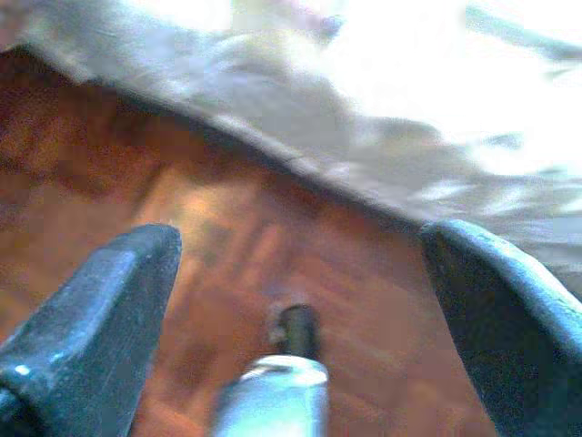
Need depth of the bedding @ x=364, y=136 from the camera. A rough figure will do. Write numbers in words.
Thirty-three centimetres.

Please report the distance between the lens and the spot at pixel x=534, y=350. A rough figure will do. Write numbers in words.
Six centimetres.

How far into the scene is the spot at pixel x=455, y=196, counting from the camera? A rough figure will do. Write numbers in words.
Thirty-five centimetres.

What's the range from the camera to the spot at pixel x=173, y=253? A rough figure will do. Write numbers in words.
Ten centimetres.

